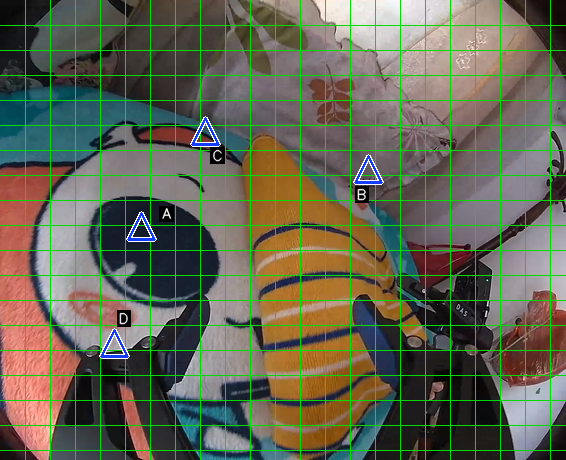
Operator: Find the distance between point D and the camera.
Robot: about 9.6 centimeters
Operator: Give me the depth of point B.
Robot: about 37.2 centimeters
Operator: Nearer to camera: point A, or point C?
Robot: point A
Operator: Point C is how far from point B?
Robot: about 29.2 centimeters
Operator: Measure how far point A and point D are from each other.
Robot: about 9.2 centimeters
